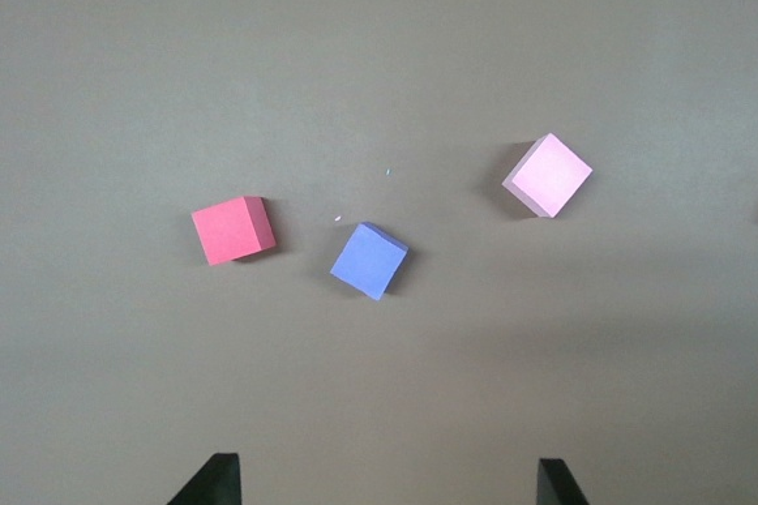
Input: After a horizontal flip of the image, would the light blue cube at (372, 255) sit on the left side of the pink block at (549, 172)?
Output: No
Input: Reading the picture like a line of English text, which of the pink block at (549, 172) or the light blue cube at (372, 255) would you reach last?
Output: The pink block
